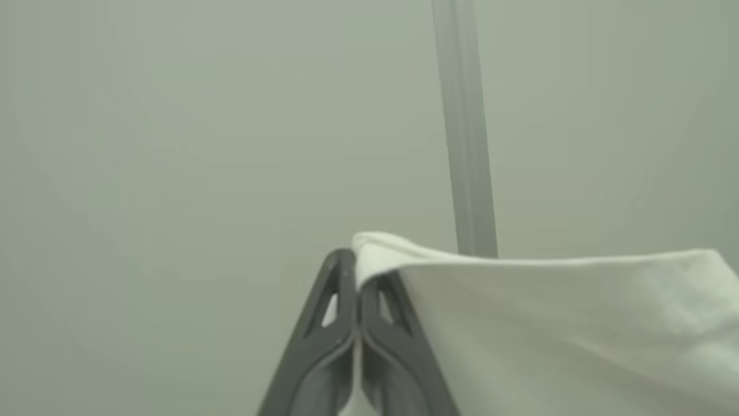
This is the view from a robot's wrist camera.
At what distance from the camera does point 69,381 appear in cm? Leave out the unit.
63.6

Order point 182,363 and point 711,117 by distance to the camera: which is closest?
point 182,363

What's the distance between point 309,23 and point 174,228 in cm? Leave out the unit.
37.0

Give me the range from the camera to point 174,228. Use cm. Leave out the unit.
68.4

